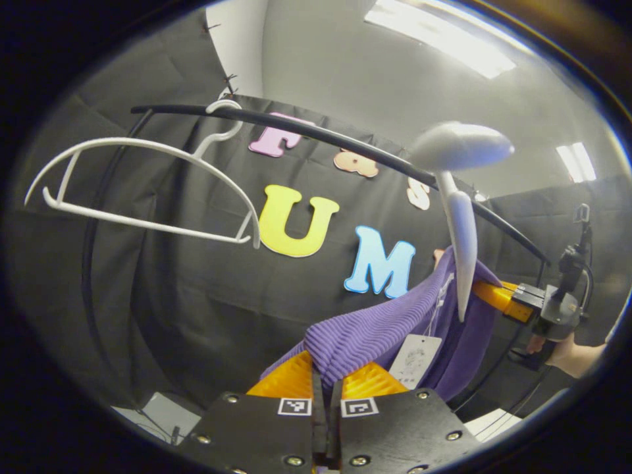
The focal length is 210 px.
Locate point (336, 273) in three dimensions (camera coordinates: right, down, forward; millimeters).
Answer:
(93, 193, 963)

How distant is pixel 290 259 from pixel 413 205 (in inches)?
31.79

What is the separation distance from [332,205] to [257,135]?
57.4 cm

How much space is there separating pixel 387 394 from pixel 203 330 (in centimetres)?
95.2

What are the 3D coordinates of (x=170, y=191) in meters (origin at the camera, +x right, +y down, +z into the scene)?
(-0.678, -0.242, 0.793)

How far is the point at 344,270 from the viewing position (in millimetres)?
976

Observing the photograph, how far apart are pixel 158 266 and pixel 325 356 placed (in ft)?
3.154

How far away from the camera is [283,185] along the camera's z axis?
38.19 inches

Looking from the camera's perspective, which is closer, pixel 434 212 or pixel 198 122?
pixel 198 122

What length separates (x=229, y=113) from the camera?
214 mm

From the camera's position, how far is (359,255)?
3.261ft

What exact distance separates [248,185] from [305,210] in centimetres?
30.1

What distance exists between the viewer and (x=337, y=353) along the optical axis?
0.103 meters

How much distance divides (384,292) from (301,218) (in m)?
0.593

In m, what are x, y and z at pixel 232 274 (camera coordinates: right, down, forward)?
(-0.362, 0.180, 0.842)

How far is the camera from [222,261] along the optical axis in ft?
2.755

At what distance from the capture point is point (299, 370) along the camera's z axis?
0.096 meters

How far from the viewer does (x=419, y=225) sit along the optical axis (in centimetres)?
115.3

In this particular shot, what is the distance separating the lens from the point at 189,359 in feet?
2.300

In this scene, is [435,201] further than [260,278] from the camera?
Yes
